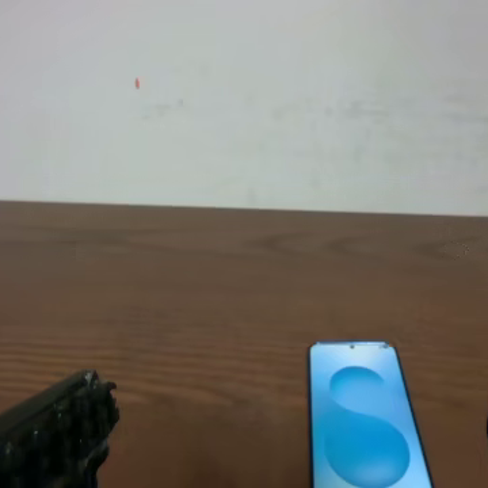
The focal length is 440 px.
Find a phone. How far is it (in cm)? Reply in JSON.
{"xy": [366, 446], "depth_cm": 28.9}
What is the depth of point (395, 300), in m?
0.449
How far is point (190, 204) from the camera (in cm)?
63.0
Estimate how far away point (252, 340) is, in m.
0.386
